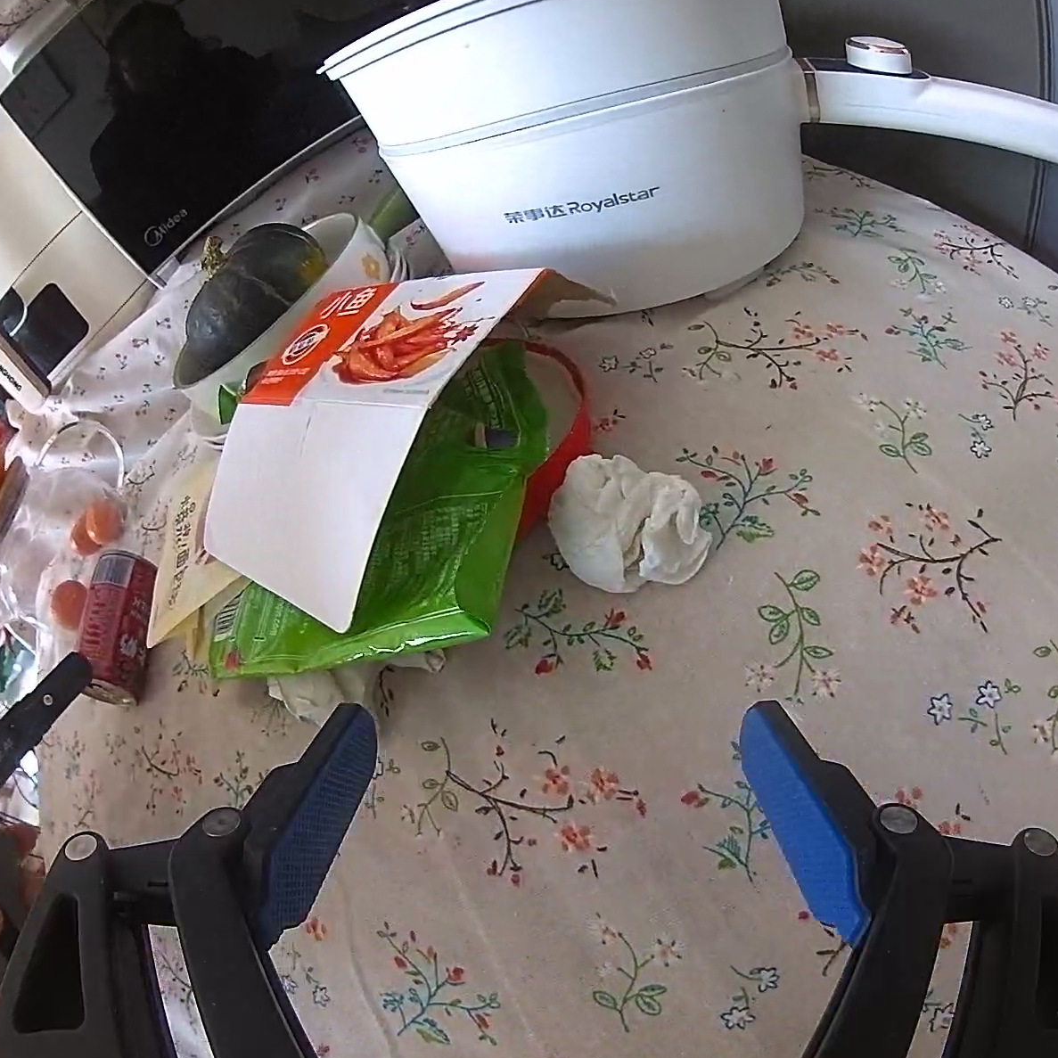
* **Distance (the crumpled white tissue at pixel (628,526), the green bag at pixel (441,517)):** 5.8 centimeters.
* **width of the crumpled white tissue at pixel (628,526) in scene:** 5.6 centimeters.
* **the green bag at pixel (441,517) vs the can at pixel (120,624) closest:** The green bag.
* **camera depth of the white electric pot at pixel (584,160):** 16.9 centimeters.
